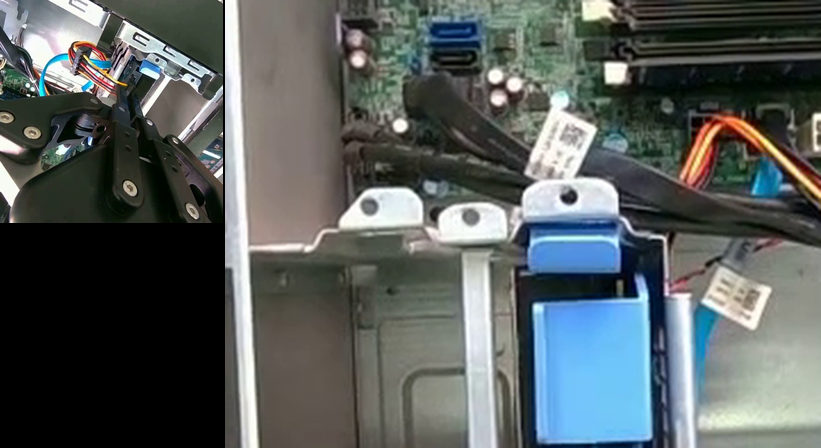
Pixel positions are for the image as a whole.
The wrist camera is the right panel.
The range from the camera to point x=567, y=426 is 0.160 m.
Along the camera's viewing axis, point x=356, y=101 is 0.310 m out.
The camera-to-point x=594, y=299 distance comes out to 0.165 m.
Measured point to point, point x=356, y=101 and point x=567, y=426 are 0.180 m apart.
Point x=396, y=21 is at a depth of 0.311 m.
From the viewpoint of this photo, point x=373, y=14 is 0.304 m away.
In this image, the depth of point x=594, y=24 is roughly 0.306 m.
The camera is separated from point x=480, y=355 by 0.166 m.
